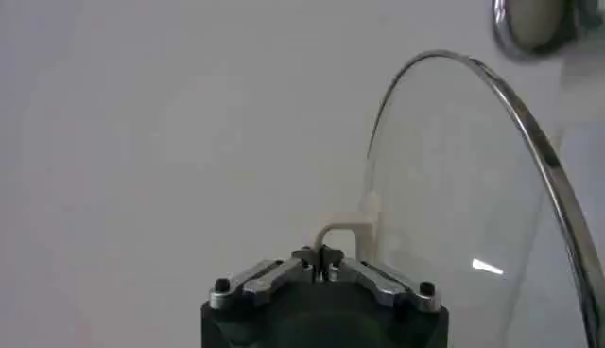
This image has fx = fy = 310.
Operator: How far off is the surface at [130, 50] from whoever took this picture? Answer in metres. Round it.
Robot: 0.56
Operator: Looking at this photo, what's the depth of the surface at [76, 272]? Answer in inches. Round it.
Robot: 26
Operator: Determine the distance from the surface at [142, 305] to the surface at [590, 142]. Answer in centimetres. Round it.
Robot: 84
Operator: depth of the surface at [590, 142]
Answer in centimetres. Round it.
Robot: 43
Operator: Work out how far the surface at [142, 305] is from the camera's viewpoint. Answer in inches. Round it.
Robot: 26
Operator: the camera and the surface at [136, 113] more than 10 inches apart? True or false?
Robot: true
